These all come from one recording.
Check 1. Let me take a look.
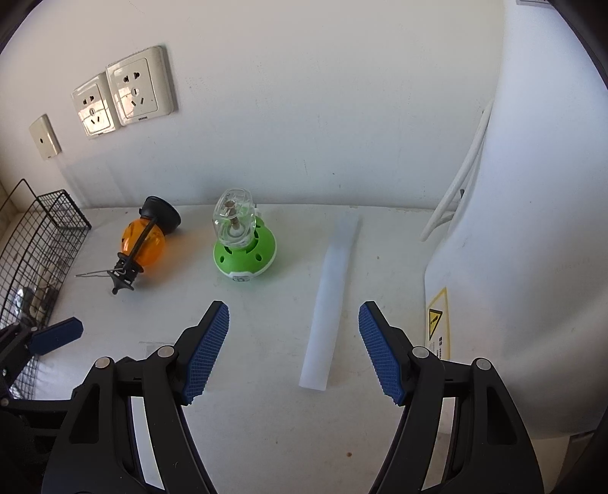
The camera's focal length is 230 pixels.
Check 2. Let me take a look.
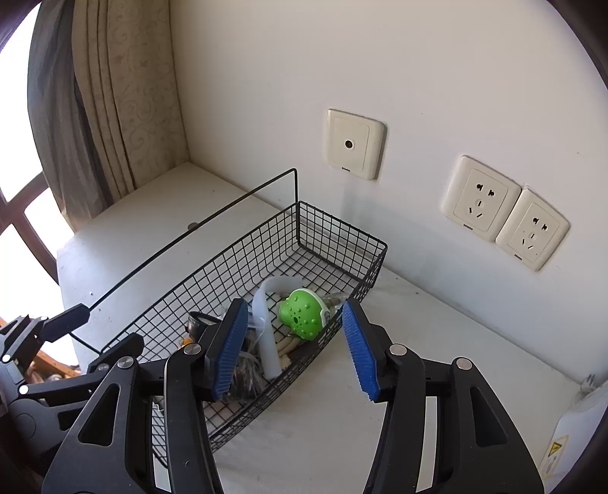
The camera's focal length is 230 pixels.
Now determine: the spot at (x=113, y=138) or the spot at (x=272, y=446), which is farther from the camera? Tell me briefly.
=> The spot at (x=113, y=138), by depth.
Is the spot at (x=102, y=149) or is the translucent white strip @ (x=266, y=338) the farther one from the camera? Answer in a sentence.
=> That would be the spot at (x=102, y=149).
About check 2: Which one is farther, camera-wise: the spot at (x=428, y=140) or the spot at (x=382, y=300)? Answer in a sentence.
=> That would be the spot at (x=382, y=300).
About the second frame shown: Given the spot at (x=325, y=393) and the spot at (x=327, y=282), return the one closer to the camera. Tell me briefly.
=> The spot at (x=325, y=393).
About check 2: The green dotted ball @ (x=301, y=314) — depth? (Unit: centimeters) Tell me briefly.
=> Looks like 25.6 cm.
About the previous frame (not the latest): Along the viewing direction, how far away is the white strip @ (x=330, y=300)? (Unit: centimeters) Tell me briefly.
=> About 21.2 cm.
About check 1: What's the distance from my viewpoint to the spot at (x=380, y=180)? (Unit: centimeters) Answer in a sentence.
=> That's 26.0 cm.
